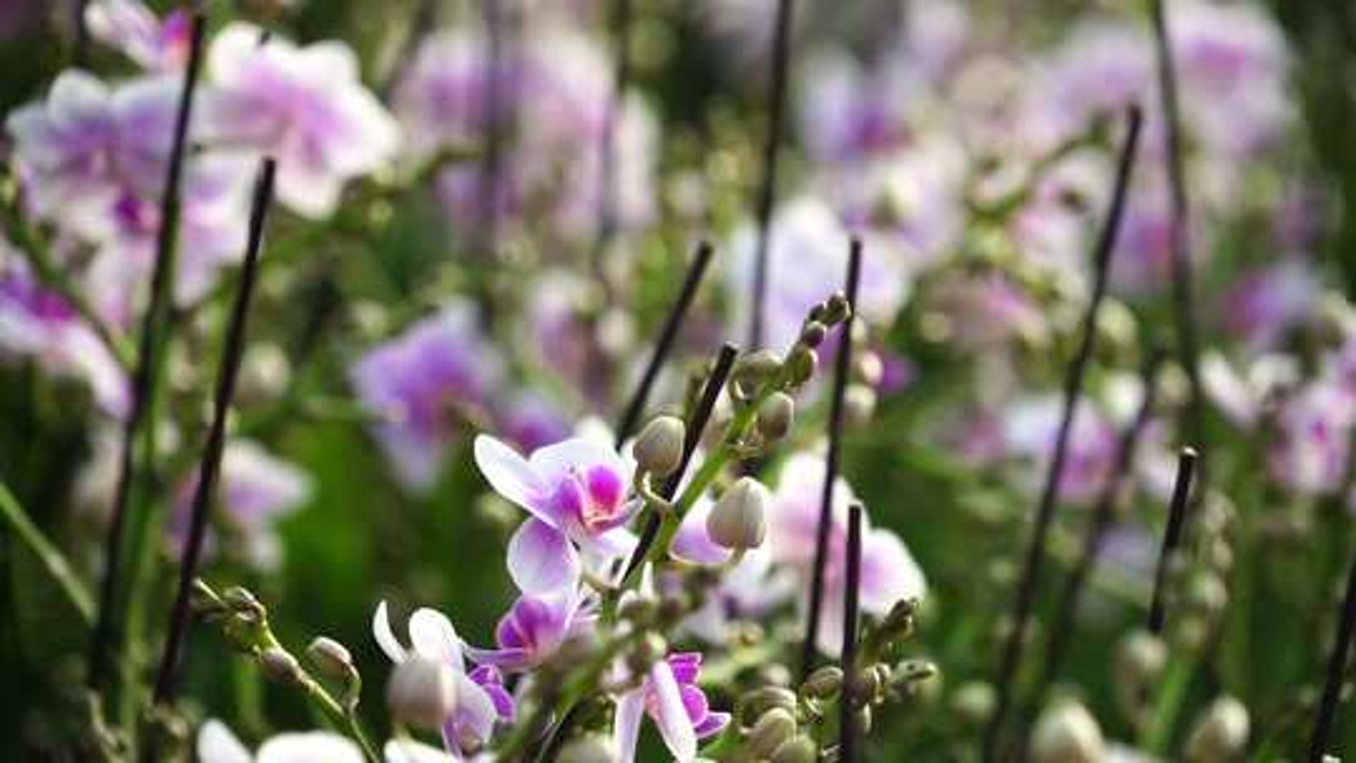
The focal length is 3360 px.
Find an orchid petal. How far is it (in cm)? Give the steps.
Location: (511, 475)
Edge pixels: (475, 440), (556, 523)
Size in pixels = sqrt((556 - 475)^2 + (523 - 440)^2) = 116 px
Real size: about 3.1 cm
Distance from the camera = focal length * real size / size in pixels = 3360 * 3.1 / 116 = 89.8 cm
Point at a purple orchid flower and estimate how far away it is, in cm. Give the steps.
Location: (802, 543)
Edge pixels: (782, 468), (887, 611)
Size in pixels = sqrt((887 - 782)^2 + (611 - 468)^2) = 177 px
Real size: about 5.5 cm
Distance from the camera = focal length * real size / size in pixels = 3360 * 5.5 / 177 = 104.4 cm
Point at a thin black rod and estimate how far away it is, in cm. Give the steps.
Location: (144, 365)
Edge pixels: (94, 686), (199, 13)
Size in pixels = sqrt((199 - 94)^2 + (686 - 13)^2) = 681 px
Real size: about 22.2 cm
Distance from the camera = focal length * real size / size in pixels = 3360 * 22.2 / 681 = 109.5 cm
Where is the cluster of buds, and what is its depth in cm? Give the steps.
Location: (274, 653)
Edge pixels: (194, 591), (357, 701)
Size in pixels = sqrt((357 - 194)^2 + (701 - 591)^2) = 197 px
Real size: about 5.2 cm
Distance from the camera = focal length * real size / size in pixels = 3360 * 5.2 / 197 = 88.7 cm
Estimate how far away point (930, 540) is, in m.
1.504
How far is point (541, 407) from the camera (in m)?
1.394
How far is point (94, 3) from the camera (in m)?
1.153
